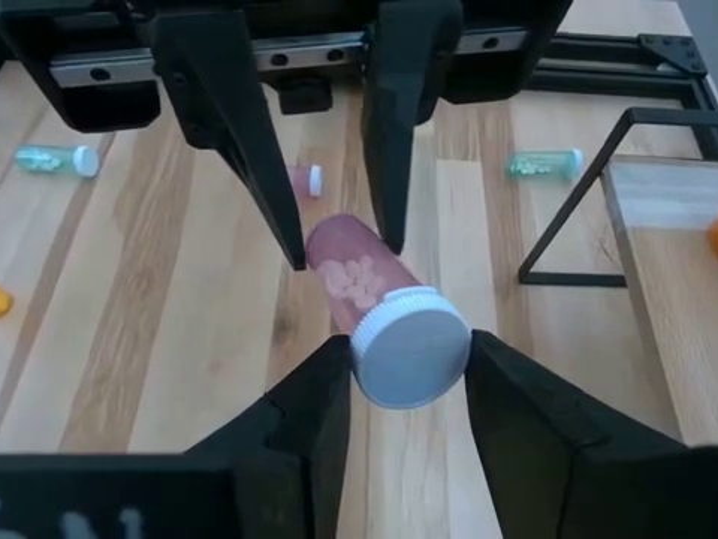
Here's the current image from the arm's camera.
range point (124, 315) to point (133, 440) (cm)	9.8
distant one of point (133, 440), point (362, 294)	point (133, 440)
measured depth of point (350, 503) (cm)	31.6
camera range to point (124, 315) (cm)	37.4
